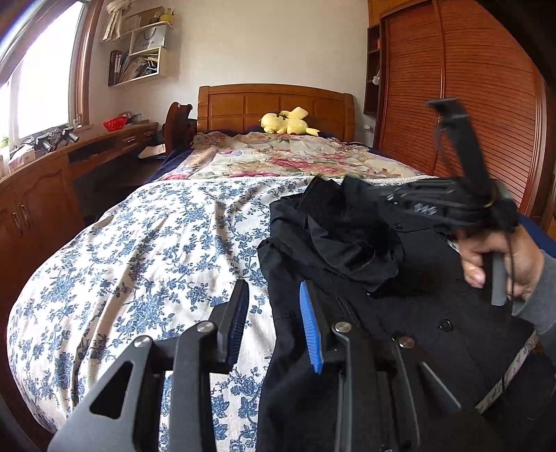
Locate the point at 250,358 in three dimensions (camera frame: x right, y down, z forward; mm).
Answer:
(-28, 141, 205)

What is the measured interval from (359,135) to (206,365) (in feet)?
7.794

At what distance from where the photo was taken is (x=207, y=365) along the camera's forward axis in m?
0.063

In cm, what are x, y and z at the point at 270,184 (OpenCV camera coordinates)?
(-2.0, -16.0, 72.2)

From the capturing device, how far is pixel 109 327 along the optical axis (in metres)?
0.204

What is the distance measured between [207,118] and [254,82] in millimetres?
556

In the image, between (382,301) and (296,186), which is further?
(296,186)

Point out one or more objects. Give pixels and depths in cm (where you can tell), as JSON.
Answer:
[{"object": "black button-up shirt", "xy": [364, 277], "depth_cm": 28.2}, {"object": "wooden wardrobe", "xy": [468, 104]}, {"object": "yellow plush toy", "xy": [288, 122], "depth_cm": 160.2}, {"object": "pink floral quilt", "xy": [284, 156]}, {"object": "bed", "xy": [156, 243], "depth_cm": 39.6}]

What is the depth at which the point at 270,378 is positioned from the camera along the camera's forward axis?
16.6 cm

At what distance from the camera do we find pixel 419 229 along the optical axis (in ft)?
1.539

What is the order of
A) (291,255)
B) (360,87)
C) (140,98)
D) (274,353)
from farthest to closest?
(360,87) → (140,98) → (291,255) → (274,353)

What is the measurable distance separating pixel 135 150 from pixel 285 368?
1.740 m

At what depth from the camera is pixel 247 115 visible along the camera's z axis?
167.0 cm

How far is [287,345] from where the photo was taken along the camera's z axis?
208 mm

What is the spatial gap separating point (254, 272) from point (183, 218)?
25.4 cm

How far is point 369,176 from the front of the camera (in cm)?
90.6

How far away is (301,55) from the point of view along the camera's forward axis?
1.501 meters

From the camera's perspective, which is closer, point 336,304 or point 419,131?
point 336,304
